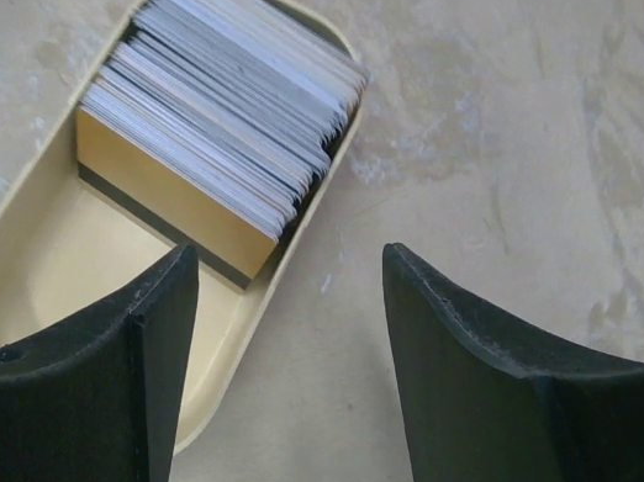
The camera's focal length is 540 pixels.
After a 3 centimetres push forward along its pointing axis, is the end effector still shy of the tan tray at <61, 248>? Return JSON.

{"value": true}

right shift needed to reach the tan tray at <61, 248>? Return JSON.

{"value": false}

